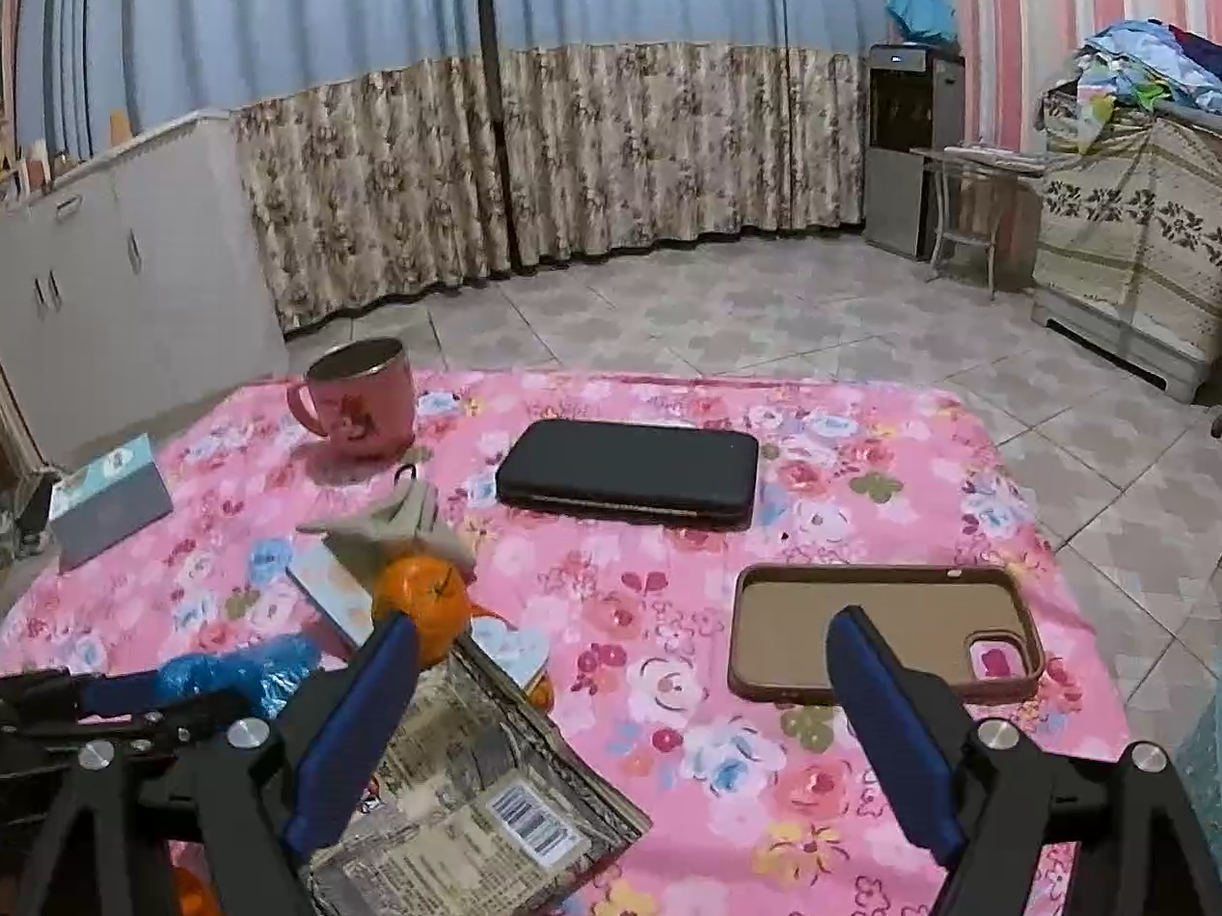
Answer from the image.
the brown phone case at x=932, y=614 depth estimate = 25.0 centimetres
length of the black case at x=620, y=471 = 15.4 centimetres
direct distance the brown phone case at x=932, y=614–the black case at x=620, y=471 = 19.2 centimetres
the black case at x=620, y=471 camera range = 35.1 centimetres
